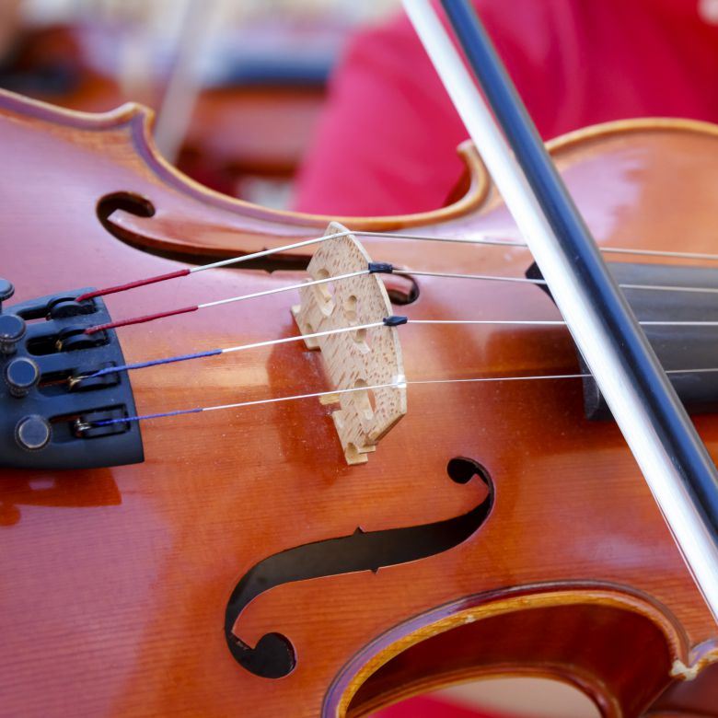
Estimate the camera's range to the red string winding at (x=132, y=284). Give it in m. approximately 0.238 m
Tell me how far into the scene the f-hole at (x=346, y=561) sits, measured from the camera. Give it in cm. approximately 24.5 cm
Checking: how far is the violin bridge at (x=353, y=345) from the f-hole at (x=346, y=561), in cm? approximately 3.8 cm
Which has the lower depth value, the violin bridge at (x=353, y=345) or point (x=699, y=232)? the violin bridge at (x=353, y=345)
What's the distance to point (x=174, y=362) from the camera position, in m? approximately 0.245 m
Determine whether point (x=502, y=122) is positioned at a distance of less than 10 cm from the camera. no
